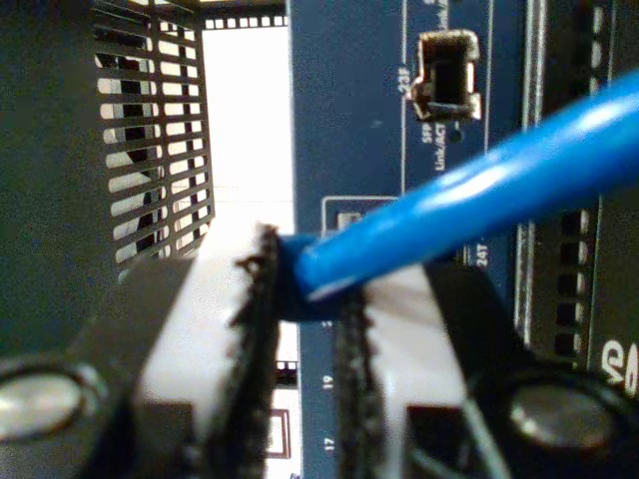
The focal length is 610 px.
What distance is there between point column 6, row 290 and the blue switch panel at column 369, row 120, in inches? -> 8.4 inches
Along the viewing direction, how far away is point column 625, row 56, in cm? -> 9.9 centimeters
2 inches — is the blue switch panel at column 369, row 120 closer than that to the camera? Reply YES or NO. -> NO
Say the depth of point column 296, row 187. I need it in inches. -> 4.8 inches
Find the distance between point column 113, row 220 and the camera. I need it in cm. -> 35.4 centimeters
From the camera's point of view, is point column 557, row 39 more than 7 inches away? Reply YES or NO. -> NO
